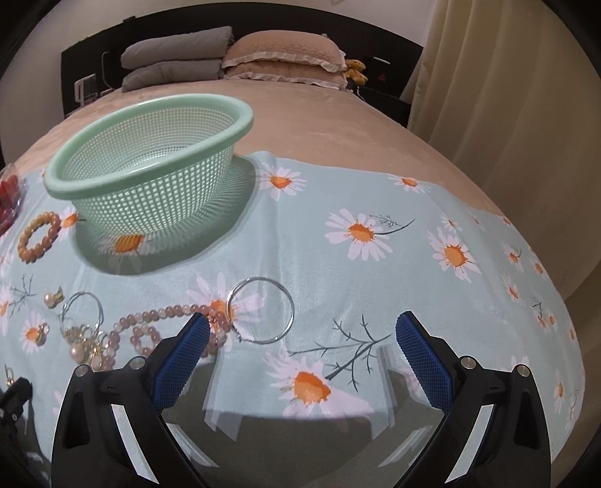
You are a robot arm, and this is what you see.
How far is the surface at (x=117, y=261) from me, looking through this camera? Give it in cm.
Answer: approx. 13.9cm
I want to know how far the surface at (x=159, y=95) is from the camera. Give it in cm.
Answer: approx. 56.0cm
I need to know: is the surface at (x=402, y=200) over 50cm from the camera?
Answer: no
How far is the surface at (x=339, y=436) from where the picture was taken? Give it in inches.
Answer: approx. 3.6in
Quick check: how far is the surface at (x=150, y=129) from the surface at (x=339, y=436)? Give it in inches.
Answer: approx. 13.9in
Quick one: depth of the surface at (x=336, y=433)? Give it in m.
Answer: approx. 0.092m
